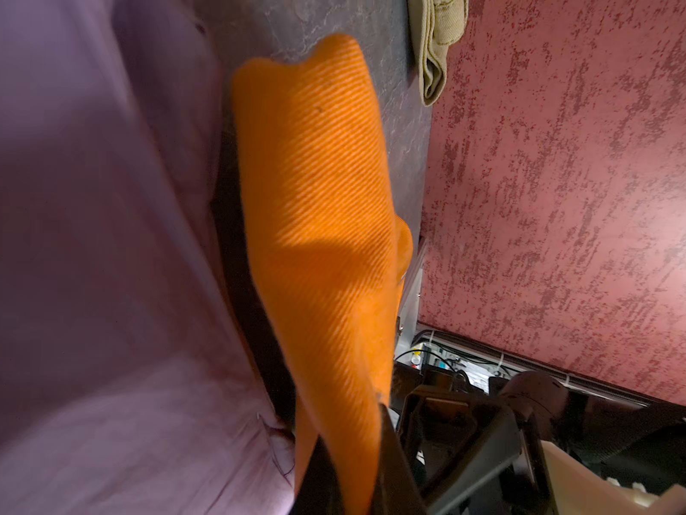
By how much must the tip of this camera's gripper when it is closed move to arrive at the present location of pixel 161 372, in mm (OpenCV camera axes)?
(-61, -16, -3)

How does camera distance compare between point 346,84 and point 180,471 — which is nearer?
point 346,84

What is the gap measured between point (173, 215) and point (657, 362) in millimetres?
873

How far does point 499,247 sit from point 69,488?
2.118 ft

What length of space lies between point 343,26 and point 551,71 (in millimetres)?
388

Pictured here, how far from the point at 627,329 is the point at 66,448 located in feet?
2.647

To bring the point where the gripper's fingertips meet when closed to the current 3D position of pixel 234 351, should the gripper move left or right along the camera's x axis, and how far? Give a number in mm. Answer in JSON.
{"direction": "left", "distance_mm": 47}

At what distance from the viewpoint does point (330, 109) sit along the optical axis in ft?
0.235

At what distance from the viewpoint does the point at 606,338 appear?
0.586 meters

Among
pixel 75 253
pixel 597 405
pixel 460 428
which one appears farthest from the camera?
pixel 597 405

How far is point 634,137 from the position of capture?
0.392 meters

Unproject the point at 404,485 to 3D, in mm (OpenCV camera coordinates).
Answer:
(13, 46, 62)

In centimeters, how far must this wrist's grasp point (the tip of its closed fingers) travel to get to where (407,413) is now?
9.5

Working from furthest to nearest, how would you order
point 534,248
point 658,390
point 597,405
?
1. point 658,390
2. point 534,248
3. point 597,405

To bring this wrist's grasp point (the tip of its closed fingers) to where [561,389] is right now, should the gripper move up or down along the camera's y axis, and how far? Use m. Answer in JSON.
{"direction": "down", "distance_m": 0.053}

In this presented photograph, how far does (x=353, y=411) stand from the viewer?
0.224 ft

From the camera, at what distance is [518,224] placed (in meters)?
0.538

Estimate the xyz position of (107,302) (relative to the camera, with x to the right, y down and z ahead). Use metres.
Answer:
(-0.059, 0.010, 0.075)

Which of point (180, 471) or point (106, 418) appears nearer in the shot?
point (106, 418)

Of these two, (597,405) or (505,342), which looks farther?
(505,342)

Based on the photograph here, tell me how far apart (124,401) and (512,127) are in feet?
1.827

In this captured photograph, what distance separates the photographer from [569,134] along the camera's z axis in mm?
426

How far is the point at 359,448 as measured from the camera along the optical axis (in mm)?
66

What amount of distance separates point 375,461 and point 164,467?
0.081 m

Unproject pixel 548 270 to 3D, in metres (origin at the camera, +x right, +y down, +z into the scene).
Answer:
(0.414, 0.024, 0.561)

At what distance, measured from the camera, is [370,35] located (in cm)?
21.3

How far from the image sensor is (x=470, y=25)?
413 mm
